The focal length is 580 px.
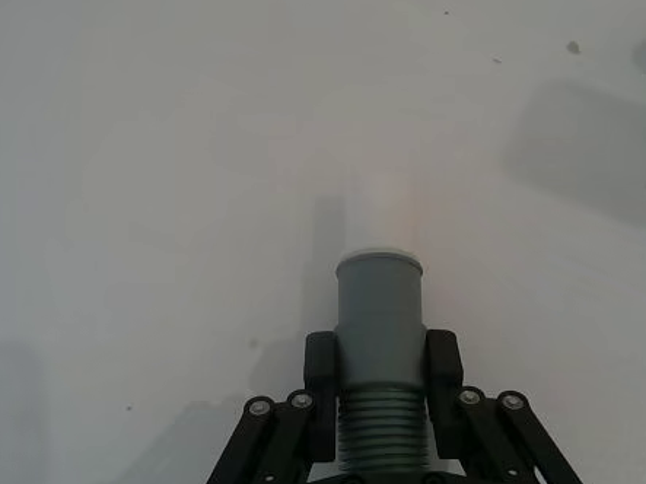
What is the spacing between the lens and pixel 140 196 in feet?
0.73

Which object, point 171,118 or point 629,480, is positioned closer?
point 629,480

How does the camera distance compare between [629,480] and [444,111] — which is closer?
[629,480]

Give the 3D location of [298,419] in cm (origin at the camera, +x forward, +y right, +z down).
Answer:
(14.6, -0.6, 4.6)

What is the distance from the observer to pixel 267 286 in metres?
0.21

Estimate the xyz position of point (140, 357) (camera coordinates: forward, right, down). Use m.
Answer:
(0.199, -0.062, 0.040)

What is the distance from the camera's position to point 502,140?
0.728ft

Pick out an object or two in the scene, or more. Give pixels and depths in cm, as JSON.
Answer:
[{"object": "white-tipped pipe", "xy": [379, 298], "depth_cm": 16.8}]

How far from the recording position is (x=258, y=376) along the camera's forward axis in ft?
0.63

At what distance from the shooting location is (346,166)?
0.22 meters

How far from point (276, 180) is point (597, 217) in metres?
0.12

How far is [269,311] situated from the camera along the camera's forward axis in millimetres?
202

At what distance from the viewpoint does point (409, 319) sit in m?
0.17

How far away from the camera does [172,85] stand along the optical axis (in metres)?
0.24

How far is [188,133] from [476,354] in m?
0.14

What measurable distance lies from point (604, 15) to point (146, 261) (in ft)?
0.70

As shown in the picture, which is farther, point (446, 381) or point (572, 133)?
point (572, 133)

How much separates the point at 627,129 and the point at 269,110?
142mm
